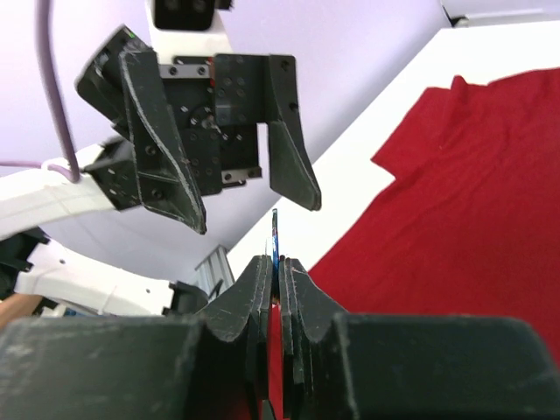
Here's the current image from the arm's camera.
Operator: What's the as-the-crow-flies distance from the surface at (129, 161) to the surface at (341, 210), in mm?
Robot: about 391 mm
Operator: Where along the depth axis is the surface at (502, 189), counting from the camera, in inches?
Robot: about 16.8 in
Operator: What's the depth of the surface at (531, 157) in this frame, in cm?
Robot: about 42.6 cm
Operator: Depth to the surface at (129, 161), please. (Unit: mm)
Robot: about 325 mm
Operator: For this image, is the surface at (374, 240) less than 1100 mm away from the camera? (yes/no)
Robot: yes
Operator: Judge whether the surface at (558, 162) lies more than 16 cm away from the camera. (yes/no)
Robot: yes
